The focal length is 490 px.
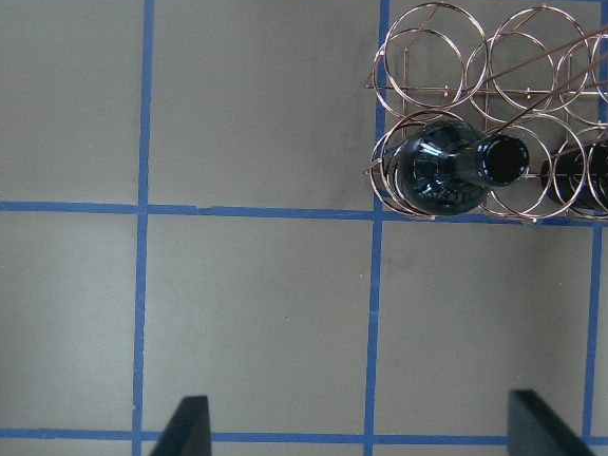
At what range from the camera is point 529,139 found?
0.51 m

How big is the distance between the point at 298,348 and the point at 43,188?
0.31 meters

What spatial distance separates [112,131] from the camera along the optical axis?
50.9cm

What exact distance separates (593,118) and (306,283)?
35.2 centimetres

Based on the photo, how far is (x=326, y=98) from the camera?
50.9 cm

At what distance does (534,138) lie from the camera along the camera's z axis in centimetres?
51.1

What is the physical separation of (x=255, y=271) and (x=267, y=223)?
52 millimetres

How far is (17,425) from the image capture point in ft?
1.71

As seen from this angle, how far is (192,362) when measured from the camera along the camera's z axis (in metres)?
0.52

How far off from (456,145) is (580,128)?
27.1 cm

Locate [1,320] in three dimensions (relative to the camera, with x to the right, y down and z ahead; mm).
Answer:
(-313, 96, 517)

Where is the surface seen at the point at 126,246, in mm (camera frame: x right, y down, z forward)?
(-184, 19, 514)

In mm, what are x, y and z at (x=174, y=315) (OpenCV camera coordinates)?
(-135, 91, 517)

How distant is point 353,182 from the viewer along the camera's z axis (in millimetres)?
512

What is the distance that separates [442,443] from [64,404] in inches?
15.79

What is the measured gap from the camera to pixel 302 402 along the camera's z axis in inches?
20.53

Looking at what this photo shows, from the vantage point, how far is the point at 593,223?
1.689 ft

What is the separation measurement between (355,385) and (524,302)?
7.91 inches
